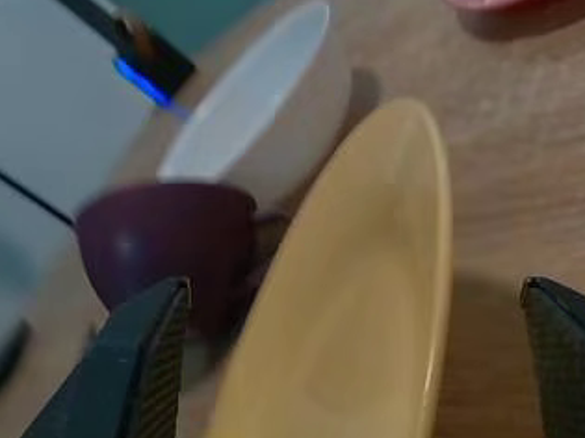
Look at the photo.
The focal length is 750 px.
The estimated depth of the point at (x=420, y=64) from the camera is 38 centimetres.
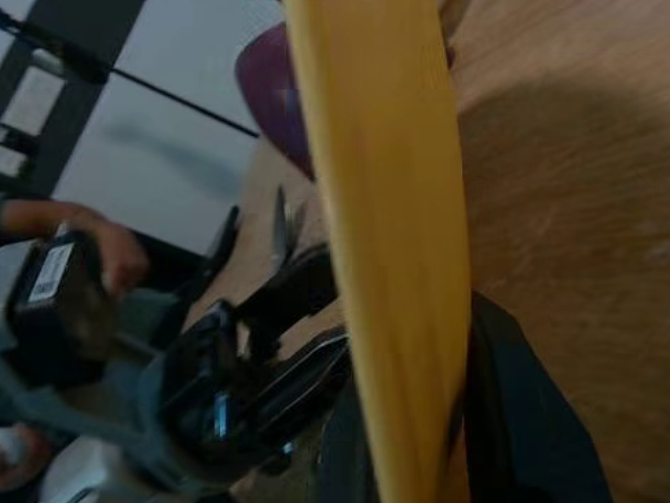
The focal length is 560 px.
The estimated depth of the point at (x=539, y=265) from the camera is 17 centimetres.
